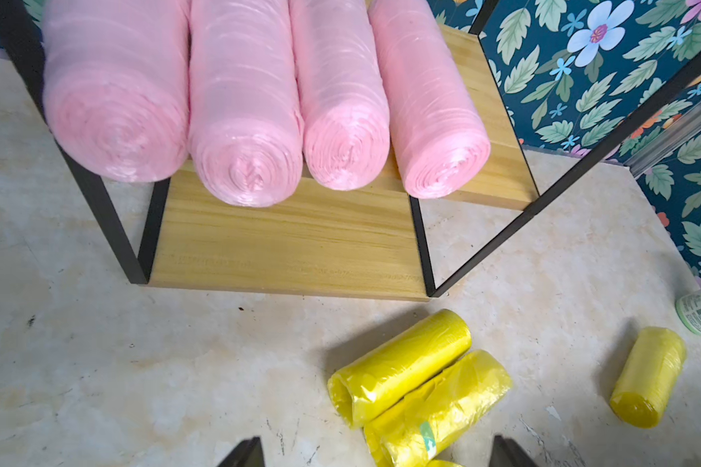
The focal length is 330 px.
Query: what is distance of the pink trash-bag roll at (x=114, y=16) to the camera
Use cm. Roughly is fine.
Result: Depth: 13 cm.
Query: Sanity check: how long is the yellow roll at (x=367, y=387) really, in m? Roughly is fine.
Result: close to 0.15 m
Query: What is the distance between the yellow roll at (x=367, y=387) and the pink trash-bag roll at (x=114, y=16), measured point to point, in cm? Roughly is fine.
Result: Approximately 25 cm.
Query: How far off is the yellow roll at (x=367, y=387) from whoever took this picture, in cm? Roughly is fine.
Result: 28 cm or so.
